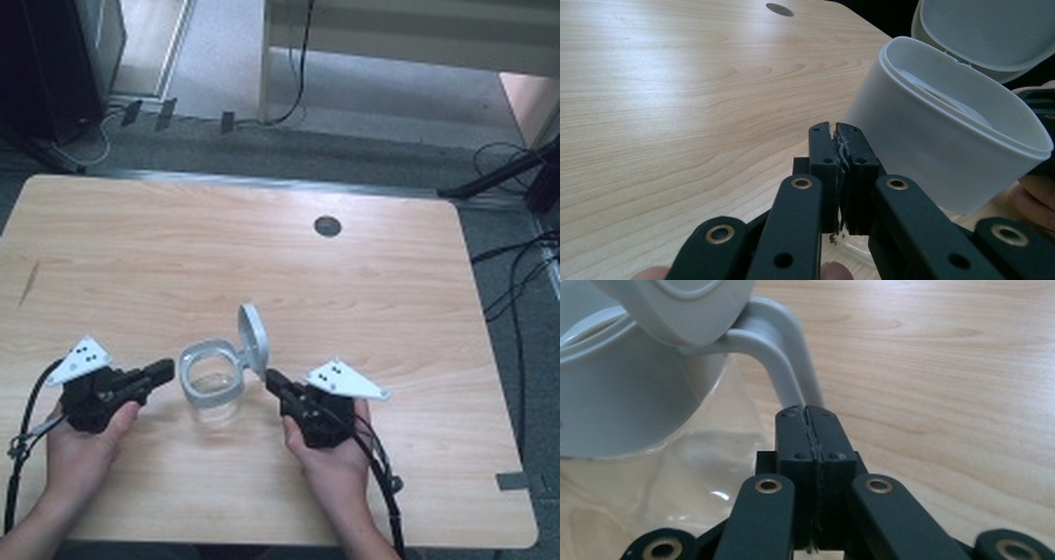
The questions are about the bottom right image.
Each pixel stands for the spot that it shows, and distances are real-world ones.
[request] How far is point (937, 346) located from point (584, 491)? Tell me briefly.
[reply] The Euclidean distance from point (937, 346) to point (584, 491) measures 23.4 centimeters.
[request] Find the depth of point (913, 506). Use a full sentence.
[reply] From where the picture was taken, point (913, 506) is about 6.7 centimeters away.
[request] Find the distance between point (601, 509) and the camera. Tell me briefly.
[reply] The range from the camera to point (601, 509) is 17.1 centimeters.
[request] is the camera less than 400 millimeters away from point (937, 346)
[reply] Yes.
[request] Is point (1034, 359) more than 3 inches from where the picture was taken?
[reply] Yes.
